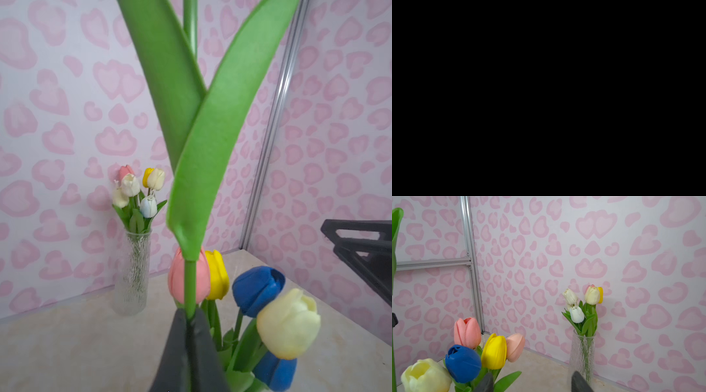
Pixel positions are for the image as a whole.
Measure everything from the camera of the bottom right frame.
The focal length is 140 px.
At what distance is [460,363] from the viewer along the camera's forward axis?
136mm

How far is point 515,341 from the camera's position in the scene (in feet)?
0.739

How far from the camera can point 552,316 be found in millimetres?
618

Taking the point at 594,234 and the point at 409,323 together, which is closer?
the point at 594,234

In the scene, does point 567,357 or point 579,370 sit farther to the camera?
point 567,357

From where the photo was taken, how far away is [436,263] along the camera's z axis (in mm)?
566

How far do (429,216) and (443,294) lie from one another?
1.033ft

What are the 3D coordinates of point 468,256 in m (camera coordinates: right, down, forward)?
(-0.424, -0.184, 0.715)

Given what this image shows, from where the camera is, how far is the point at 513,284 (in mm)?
673

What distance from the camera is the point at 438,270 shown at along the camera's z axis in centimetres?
60.6

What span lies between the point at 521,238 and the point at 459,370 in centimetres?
55.4

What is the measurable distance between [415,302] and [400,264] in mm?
159

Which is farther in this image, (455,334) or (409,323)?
(409,323)

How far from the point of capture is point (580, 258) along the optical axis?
526mm

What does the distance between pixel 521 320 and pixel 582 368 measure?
350mm

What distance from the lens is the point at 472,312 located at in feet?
2.591

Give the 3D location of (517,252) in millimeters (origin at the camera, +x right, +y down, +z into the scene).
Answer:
(-141, -169, 628)

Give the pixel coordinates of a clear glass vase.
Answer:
[583,358]
